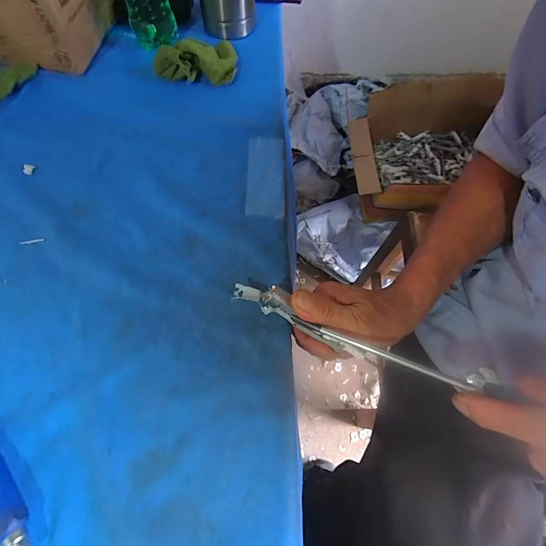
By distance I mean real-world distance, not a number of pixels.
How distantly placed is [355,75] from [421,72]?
210 millimetres

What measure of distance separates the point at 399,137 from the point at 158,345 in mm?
1053

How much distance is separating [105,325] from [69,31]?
375 mm

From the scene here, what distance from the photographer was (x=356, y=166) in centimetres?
89.4

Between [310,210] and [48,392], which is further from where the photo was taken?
[310,210]

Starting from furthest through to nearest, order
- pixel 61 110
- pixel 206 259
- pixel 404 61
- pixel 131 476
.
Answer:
pixel 404 61
pixel 61 110
pixel 206 259
pixel 131 476

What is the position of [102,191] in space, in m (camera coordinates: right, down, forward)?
(-0.185, -0.089, 0.321)

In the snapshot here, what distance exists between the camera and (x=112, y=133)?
1.141 feet

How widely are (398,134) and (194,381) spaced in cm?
105.3

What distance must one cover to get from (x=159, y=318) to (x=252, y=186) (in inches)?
6.67

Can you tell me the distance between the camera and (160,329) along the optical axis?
26.6 centimetres

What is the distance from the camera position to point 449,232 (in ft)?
1.030

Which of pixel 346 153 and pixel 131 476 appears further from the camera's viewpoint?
pixel 346 153

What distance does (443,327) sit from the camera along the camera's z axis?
326 millimetres

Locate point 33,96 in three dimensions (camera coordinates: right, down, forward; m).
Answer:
(-0.297, -0.218, 0.359)

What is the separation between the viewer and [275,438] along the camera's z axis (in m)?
0.239

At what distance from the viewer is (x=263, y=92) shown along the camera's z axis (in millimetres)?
390

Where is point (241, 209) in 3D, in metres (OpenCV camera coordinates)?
(-0.034, -0.069, 0.320)

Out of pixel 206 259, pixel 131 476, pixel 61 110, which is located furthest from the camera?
pixel 61 110

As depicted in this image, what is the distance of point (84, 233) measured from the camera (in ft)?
0.980

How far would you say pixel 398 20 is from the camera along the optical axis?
0.812 metres

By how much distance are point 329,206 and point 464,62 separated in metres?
0.591

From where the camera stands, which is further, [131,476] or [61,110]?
[61,110]
